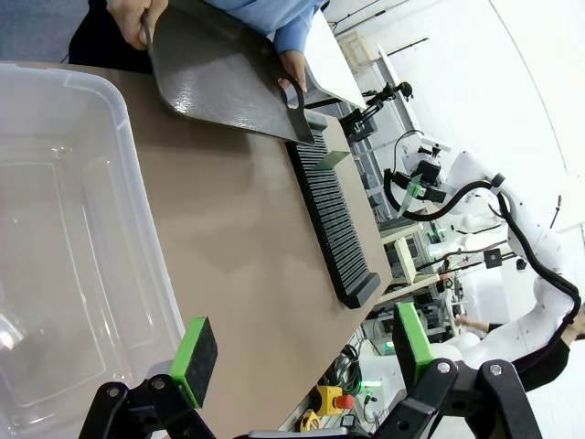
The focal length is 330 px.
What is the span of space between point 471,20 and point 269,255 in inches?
157.68

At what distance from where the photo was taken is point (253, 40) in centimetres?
63.3

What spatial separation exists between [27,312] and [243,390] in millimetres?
310

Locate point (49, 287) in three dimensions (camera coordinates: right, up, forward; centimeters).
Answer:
(-23.9, -6.2, 26.1)

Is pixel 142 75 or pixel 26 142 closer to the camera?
pixel 26 142

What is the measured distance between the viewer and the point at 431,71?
10.895 ft

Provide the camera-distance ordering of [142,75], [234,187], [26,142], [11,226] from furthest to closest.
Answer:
[234,187] → [142,75] → [26,142] → [11,226]

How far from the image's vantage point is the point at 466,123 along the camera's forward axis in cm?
325.8

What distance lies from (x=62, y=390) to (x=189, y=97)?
0.387 m

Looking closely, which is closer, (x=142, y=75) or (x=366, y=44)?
(x=142, y=75)

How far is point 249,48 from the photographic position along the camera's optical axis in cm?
61.6

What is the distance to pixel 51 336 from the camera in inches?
9.75

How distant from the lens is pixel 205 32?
0.504 m

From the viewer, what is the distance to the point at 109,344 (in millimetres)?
299

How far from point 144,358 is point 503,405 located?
33.9cm

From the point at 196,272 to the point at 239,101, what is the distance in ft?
0.932

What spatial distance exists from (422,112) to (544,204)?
1782 millimetres

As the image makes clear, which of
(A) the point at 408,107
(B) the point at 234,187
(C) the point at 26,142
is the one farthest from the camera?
(A) the point at 408,107

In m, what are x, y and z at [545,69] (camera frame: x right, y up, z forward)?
(2.859, 1.745, 2.657)

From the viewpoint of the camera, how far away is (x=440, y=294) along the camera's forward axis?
2493mm

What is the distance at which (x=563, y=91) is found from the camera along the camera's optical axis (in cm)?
259.9

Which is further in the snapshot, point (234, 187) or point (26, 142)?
point (234, 187)

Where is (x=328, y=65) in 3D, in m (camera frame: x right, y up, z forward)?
(0.127, 0.557, 1.068)
